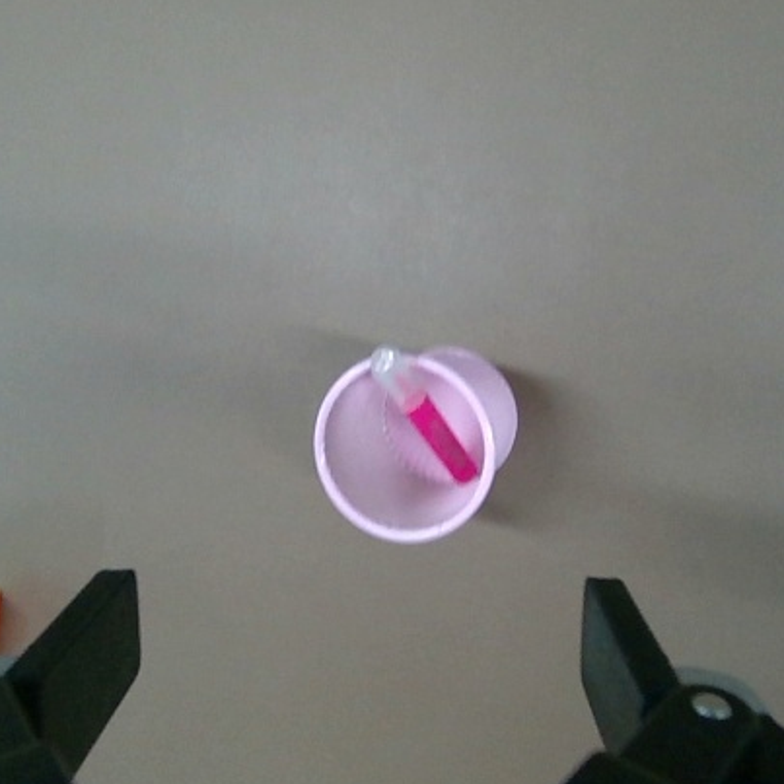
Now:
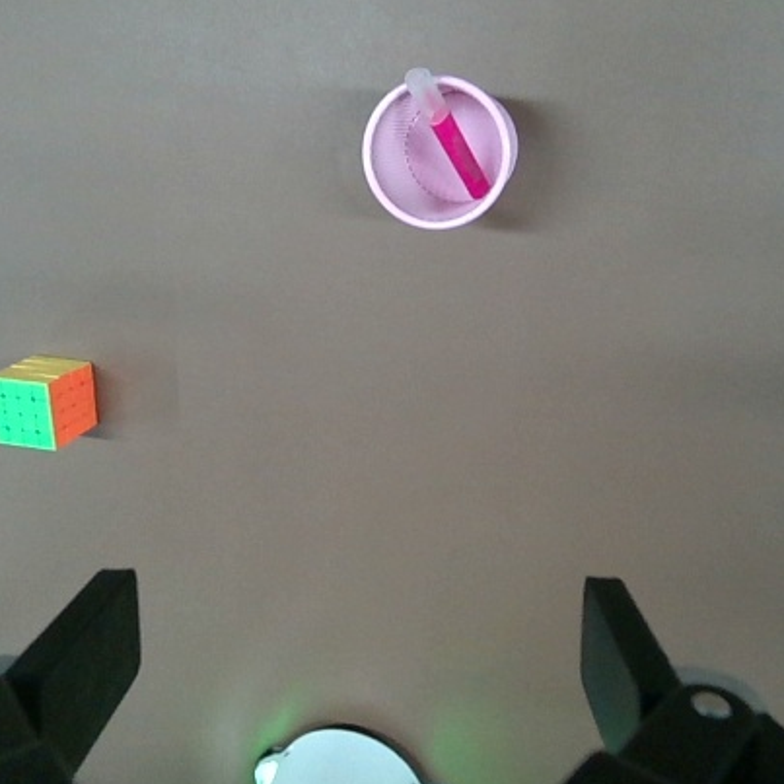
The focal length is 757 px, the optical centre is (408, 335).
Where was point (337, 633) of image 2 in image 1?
out of view
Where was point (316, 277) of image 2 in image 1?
[264, 539]
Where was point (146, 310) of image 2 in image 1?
[69, 542]
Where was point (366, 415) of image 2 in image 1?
[303, 716]
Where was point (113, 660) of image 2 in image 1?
on the gripper
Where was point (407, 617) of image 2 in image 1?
out of view
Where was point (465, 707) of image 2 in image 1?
out of view
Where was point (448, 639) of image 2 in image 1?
out of view
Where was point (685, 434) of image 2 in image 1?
out of view
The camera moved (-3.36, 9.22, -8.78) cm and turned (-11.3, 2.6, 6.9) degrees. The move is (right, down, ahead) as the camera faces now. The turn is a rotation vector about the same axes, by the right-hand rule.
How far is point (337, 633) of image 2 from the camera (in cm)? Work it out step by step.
Same point in image 1: out of view, so can't triangulate
Depth: about 68.3 cm
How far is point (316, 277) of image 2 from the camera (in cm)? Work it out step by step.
Same point in image 1: (264, 539)
Lens distortion: small
With the camera's turn undone = (264, 539) rotated by (11.3, -2.6, -6.9) degrees = (250, 404)
Disparity in y = 404 - 277 = 127 px
Pixels from centre = 404 - 335 = 69 px
Depth = (focal length * move down - pixels from centre * move ahead) / disparity = (757 * 9.22 - 69 * (-8.78)) / 127 = (6979.54 - (-605.82)) / 127 = 7585.36 / 127 = 59.7 cm
